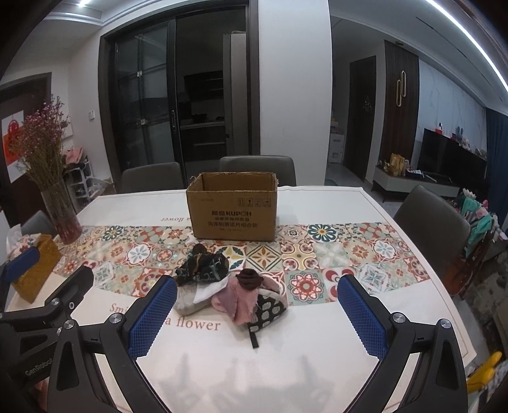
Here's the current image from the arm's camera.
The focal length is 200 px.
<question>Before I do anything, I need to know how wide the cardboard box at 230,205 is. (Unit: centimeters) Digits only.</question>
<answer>22.7</answer>
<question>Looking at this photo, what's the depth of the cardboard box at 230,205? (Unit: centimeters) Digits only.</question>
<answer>48.4</answer>
